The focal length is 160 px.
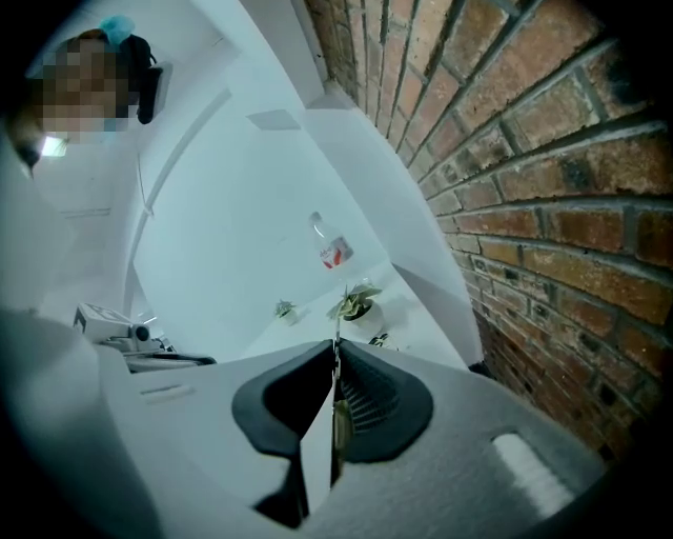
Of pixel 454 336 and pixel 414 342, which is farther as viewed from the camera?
pixel 454 336

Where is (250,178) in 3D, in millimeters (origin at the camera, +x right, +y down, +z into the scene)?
(-425, -436, 685)

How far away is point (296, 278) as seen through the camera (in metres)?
0.742

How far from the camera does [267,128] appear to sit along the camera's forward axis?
60.4 cm

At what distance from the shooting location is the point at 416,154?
32.8 centimetres

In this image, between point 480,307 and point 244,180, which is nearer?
point 480,307

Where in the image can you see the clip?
(337, 371)

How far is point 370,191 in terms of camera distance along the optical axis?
1.583ft

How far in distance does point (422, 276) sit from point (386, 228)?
203 millimetres

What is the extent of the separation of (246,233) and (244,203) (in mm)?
151

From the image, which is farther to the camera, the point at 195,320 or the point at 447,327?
the point at 195,320

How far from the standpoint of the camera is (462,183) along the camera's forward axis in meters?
0.245

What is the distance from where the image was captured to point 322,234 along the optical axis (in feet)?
1.061

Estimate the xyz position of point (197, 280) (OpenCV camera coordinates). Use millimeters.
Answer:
(-957, 101, 898)

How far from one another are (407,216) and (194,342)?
178.9cm

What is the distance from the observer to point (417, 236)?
1.582 feet

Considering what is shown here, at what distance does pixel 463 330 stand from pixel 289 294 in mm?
783

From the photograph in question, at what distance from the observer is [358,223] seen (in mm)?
637
